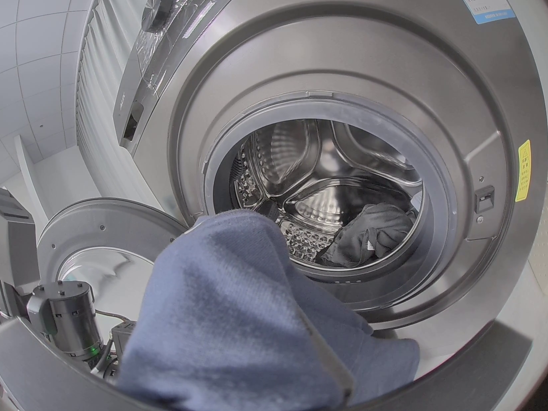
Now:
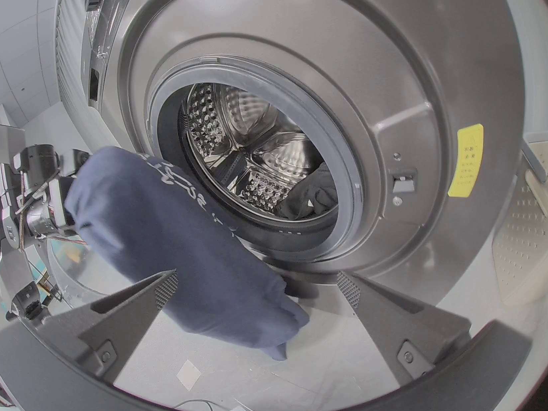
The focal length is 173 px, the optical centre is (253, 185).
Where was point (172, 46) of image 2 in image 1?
[262, 78]
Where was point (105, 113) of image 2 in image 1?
[140, 155]
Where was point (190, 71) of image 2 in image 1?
[289, 106]
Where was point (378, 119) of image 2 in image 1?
[470, 148]
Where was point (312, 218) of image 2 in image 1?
[376, 261]
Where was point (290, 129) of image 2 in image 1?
[326, 176]
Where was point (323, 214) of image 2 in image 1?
[388, 255]
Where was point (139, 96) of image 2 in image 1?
[195, 136]
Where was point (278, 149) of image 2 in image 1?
[311, 197]
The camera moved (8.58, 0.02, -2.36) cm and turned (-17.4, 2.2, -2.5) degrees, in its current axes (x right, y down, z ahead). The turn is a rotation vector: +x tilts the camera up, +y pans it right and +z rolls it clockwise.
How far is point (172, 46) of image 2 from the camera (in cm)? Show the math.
In image 1: (262, 78)
Lens distortion: too large to triangulate
Depth ≈ 12.8 cm
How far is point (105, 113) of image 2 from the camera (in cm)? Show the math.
In image 1: (140, 155)
Lens distortion: too large to triangulate
Depth ≈ 28.5 cm
